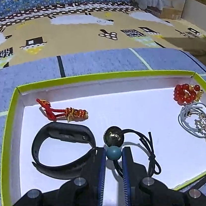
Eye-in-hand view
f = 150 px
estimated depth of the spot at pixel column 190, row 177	12.9 centimeters
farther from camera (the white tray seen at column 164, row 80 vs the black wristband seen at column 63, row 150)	The white tray
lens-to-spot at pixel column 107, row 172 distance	13.4 centimeters
